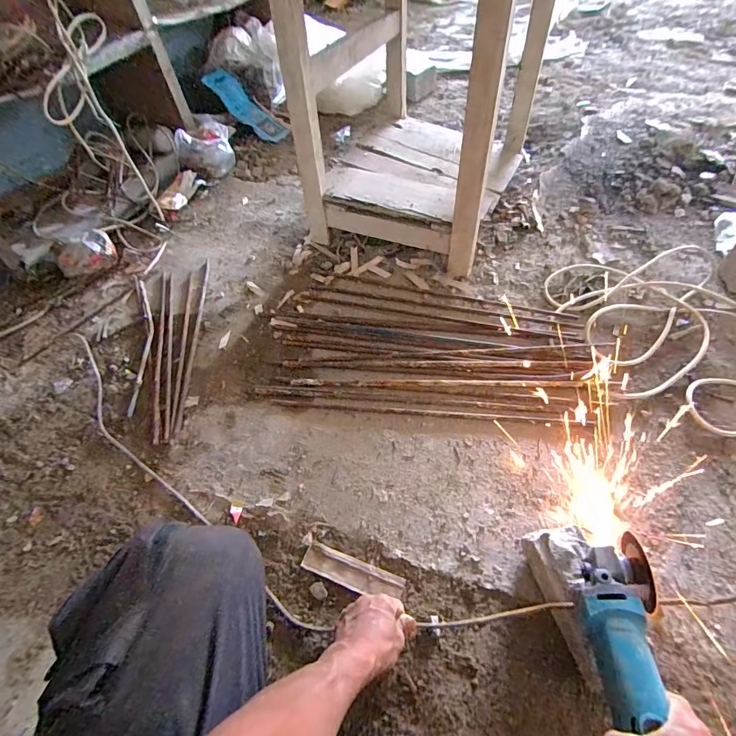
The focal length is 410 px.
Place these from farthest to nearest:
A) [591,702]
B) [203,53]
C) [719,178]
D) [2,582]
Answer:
[203,53] > [719,178] > [2,582] > [591,702]

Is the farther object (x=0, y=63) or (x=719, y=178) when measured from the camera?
(x=719, y=178)

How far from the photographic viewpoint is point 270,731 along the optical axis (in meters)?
0.307

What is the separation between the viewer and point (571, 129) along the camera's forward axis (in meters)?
1.437

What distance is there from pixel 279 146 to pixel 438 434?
1.424 m

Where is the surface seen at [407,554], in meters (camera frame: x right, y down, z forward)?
(0.062, 0.293, 0.636)

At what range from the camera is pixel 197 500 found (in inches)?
28.53

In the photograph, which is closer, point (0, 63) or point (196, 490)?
point (196, 490)

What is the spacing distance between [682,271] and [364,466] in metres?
0.895

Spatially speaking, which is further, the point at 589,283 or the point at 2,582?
the point at 589,283

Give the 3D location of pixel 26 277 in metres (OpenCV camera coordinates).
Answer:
(-0.924, -0.244, 1.098)

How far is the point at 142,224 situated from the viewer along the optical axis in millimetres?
1234

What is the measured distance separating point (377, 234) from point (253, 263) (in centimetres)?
35.8

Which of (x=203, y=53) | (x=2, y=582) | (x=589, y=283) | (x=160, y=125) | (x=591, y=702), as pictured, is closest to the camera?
(x=591, y=702)

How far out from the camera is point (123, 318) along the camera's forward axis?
1045mm

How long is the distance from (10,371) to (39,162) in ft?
2.723

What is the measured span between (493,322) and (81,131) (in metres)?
1.221

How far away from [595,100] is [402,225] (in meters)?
1.191

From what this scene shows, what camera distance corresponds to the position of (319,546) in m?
0.657

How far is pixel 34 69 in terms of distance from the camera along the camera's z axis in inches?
39.47

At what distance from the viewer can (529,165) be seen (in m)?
1.329

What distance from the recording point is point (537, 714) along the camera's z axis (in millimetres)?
513

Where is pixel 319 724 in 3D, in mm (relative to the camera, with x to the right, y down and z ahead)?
(-41, 304, 346)
